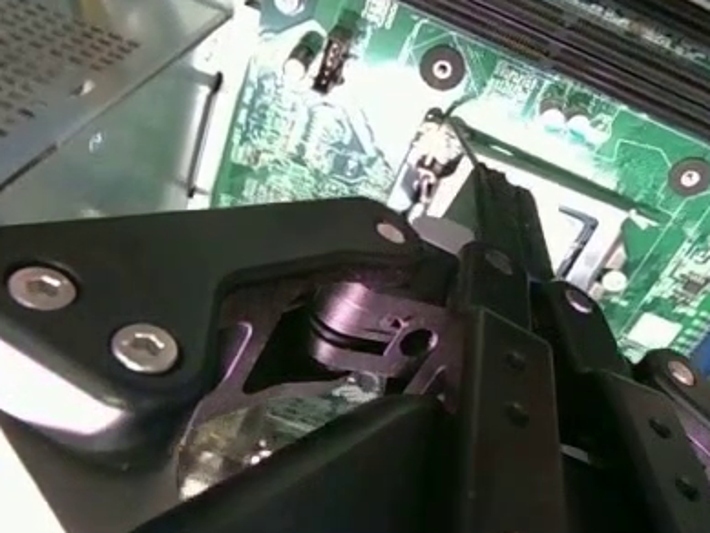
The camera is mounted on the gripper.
Are the camera and the surface at (216,188) separated by more than 50cm?
Options: Yes | No
Answer: No
Looking from the camera, how much further away is the surface at (294,2) than the surface at (606,356)?
Options: 7.4cm | 3.6cm
Answer: 7.4cm
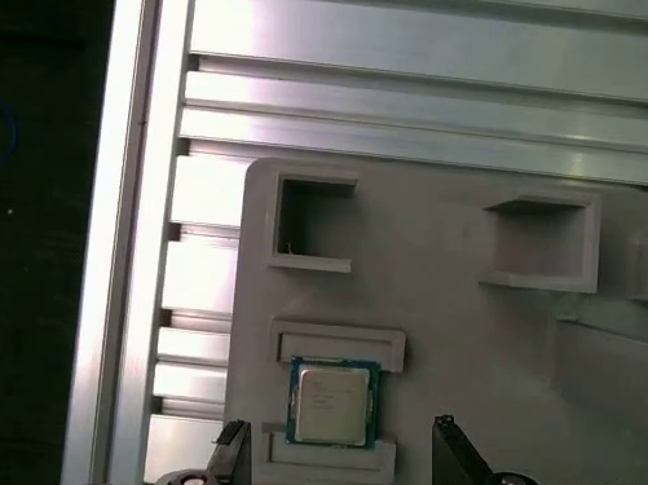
Are the camera and the surface at (490,223) separated by more than 10cm?
Options: Yes | No
Answer: Yes
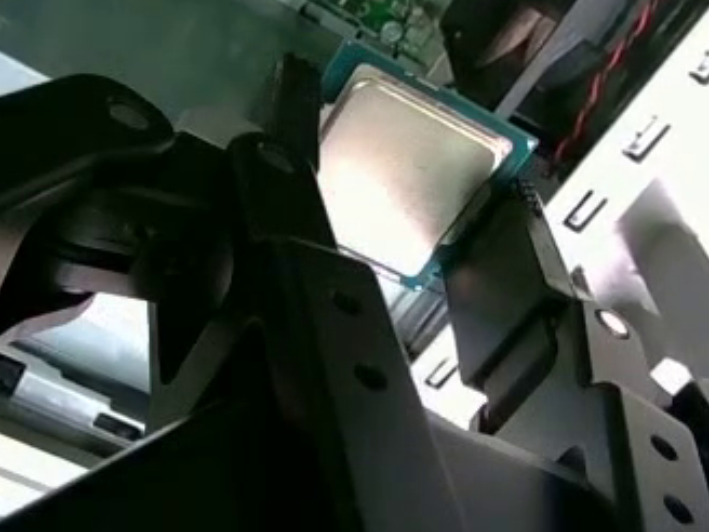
Are the camera and the surface at (35,91) separated by more than 30cm?
Options: Yes | No
Answer: No
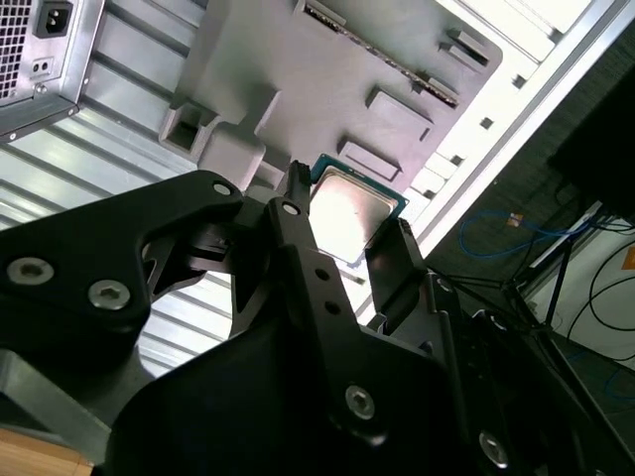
Are the camera and the surface at (171,84) separated by more than 23cm?
Options: Yes | No
Answer: Yes
